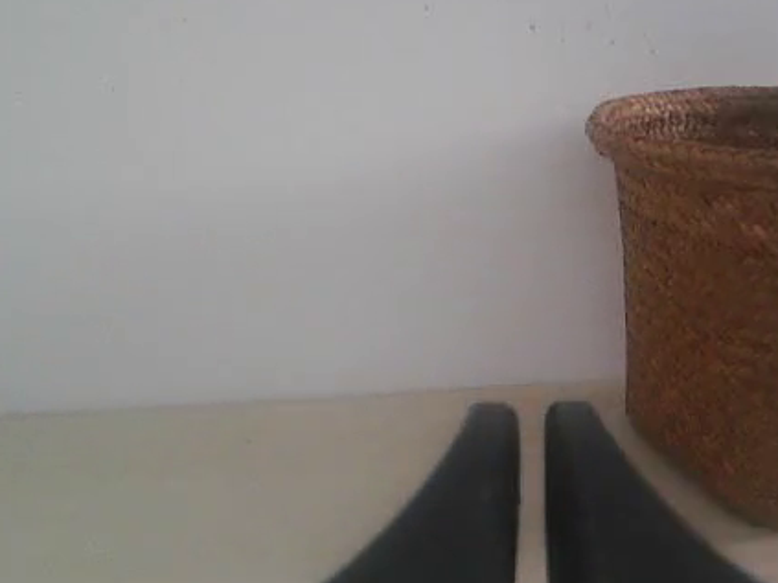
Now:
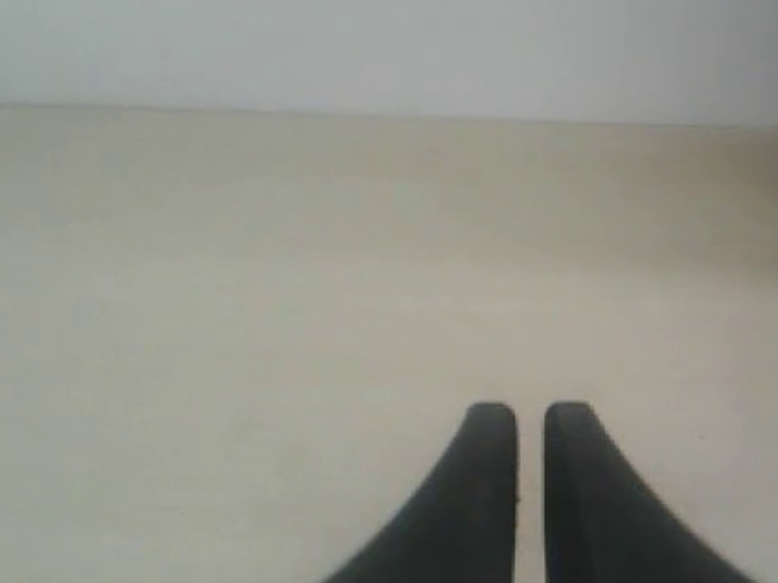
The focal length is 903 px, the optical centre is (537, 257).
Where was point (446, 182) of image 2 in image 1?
[256, 477]
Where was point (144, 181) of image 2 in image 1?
out of view
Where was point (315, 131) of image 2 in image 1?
[116, 432]
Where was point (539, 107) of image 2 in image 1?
[354, 383]
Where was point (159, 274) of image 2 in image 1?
out of view
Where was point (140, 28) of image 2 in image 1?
out of view
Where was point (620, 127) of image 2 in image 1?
[435, 396]
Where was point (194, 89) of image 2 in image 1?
out of view
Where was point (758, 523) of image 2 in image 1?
out of view
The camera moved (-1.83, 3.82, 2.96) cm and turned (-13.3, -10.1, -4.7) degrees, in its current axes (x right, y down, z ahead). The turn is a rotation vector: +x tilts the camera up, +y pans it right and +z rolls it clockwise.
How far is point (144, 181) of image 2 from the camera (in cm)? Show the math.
Same point in image 1: out of view, so can't triangulate
Depth by eye ≈ 57.9 cm
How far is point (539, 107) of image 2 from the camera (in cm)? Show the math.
Same point in image 1: (354, 383)
Lens distortion: small
With the camera's turn undone = (354, 383) rotated by (13.3, 10.1, 4.7) degrees = (516, 163)
Disparity in y = 163 - 107 = 56 px
Pixels from centre = 163 - 257 = -94 px
Depth = (focal length × move down - pixels from centre × move ahead) / disparity = (903 × 3.82 - (-94) × 2.96) / 56 = (3449.46 - (-278.24)) / 56 = 3727.7 / 56 = 66.6 cm
